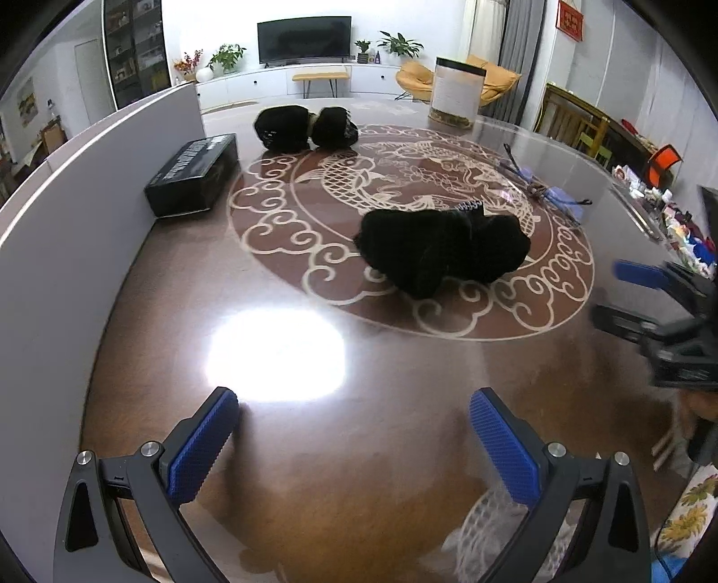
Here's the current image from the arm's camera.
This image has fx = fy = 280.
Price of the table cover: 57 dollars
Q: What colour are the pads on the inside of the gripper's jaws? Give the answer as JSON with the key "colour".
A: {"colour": "blue"}
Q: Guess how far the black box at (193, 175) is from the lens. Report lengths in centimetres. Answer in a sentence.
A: The black box at (193, 175) is at a depth of 17.8 cm.
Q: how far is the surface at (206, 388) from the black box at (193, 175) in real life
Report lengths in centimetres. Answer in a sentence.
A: Measured in 3D, the distance from the black box at (193, 175) to the surface at (206, 388) is 16.9 cm.
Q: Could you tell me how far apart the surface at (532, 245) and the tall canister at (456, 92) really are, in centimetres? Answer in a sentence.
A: The straight-line distance between the surface at (532, 245) and the tall canister at (456, 92) is 32.7 cm.
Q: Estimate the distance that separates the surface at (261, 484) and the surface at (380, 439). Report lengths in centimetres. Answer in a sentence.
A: Measured in 3D, the distance from the surface at (261, 484) to the surface at (380, 439) is 6.0 cm.
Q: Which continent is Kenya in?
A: Kenya is in Africa.
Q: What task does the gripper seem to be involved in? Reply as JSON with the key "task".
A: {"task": "picking up or sorting items on a table"}
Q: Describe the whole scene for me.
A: A gripper is held over a shiny brown table with a decorative round pattern, where two dark bundles, a dark box and a clear container are resting. Part of another gripper shows at the right edge. Behind the table is a bright room with a television on a white cabinet, potted plants and a tan chair.
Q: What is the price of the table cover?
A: 57 dollars
